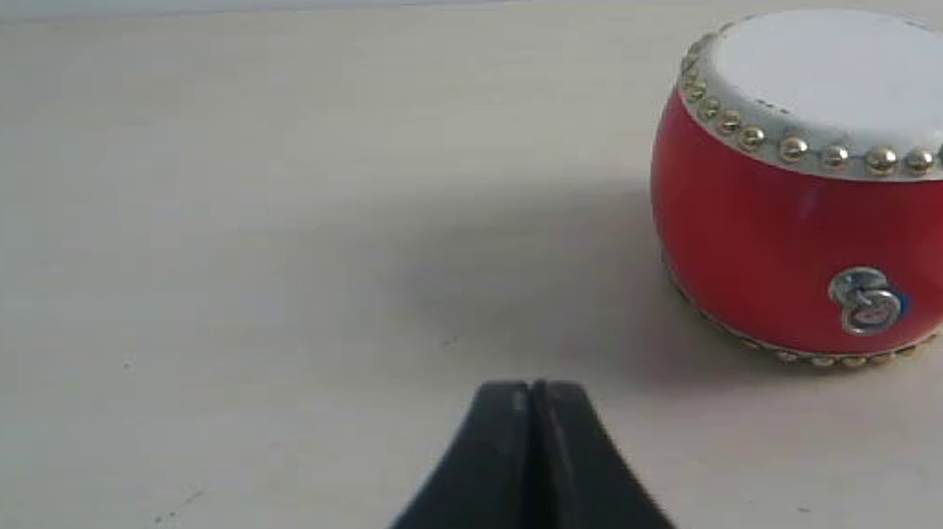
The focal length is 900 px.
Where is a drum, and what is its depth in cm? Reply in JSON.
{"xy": [831, 182], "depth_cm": 29.8}
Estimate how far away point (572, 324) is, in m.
0.38
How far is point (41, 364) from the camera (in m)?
0.36
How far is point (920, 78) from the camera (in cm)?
32.4
